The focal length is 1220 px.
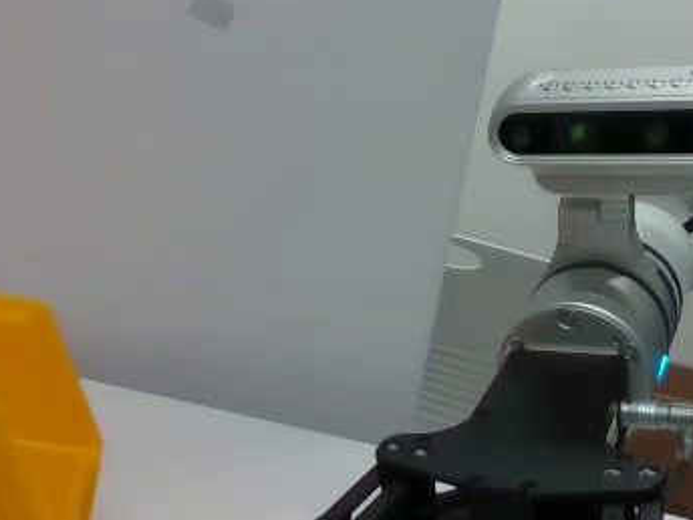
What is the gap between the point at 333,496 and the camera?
0.724m

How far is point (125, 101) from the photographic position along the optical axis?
0.874 meters

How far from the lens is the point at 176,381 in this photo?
3.002 ft

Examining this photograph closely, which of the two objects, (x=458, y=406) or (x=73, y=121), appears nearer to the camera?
(x=73, y=121)

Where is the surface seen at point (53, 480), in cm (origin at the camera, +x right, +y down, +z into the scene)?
(-12.5, 9.4, 53.1)

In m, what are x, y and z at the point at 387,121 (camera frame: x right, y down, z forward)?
(0.030, -0.101, 0.888)

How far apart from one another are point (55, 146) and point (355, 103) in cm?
21.7

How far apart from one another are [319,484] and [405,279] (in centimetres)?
21.9

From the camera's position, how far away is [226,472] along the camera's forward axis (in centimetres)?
72.9

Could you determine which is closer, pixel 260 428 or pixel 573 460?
pixel 573 460

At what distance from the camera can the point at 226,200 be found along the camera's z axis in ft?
2.926

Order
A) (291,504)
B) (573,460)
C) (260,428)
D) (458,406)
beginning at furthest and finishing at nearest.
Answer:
(458,406), (260,428), (291,504), (573,460)

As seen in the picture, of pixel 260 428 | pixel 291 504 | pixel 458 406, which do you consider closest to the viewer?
pixel 291 504

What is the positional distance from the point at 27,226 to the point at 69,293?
5.7cm

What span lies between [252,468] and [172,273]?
0.678ft

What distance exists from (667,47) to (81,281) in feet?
6.455

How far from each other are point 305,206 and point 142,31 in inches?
6.73

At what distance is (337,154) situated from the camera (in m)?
0.890

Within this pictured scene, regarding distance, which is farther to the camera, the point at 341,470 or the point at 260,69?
the point at 260,69

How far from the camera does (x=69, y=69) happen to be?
2.848ft

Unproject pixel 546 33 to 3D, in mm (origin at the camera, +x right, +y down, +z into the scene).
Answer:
(423, -480, 2581)

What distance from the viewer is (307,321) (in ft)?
2.993

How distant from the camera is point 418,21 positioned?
0.876 m
